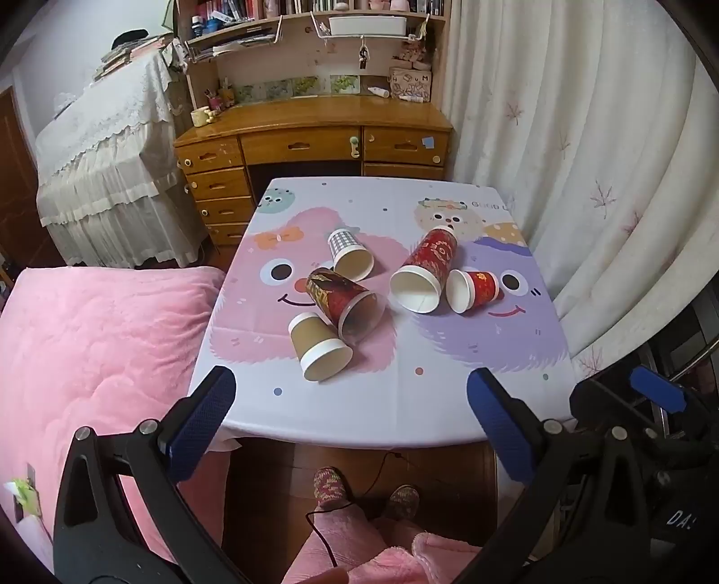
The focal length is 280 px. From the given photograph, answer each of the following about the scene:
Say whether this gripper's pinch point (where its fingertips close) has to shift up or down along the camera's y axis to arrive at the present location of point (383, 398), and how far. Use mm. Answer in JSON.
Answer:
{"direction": "down", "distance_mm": 137}

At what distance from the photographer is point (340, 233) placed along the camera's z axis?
530 millimetres

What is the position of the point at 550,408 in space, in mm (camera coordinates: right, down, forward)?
(339, 214, 350)

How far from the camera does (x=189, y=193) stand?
1.309 metres

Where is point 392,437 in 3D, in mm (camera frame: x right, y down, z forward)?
(56, 221, 352)

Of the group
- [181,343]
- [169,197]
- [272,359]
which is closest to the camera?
[272,359]

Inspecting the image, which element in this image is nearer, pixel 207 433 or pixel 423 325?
pixel 207 433

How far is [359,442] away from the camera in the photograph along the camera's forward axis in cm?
35.0

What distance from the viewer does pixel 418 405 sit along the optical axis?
38.1cm

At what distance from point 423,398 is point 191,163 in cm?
134.4

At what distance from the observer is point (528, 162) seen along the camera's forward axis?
547mm

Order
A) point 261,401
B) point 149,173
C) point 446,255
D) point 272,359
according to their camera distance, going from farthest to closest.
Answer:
point 149,173, point 446,255, point 272,359, point 261,401

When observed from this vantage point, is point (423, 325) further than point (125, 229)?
No

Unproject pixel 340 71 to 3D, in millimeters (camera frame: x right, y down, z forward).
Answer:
(-68, -1197, 1213)

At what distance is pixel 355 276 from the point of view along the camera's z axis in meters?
0.538

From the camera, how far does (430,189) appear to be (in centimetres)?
74.2

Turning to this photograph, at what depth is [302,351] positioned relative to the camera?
1.253ft

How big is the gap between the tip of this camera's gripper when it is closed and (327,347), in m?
0.248

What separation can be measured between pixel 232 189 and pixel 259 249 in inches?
31.98

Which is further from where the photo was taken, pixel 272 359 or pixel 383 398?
pixel 272 359

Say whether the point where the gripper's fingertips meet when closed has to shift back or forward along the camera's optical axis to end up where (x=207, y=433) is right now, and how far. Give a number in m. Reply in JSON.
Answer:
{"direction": "back", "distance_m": 0.049}

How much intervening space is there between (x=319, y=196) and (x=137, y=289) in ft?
2.114

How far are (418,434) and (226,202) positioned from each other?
4.384 feet

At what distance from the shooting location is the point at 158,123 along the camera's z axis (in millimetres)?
950

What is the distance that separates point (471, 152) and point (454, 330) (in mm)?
723

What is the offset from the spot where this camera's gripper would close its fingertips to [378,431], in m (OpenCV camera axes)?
(0.037, 0.177, 0.228)

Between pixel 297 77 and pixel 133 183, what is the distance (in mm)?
1073
